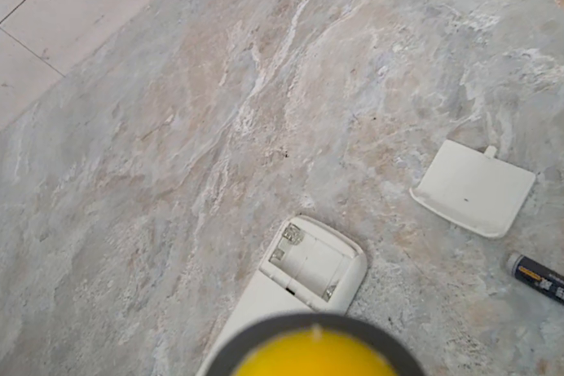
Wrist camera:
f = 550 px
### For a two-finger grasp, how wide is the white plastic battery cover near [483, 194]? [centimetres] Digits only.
4.6

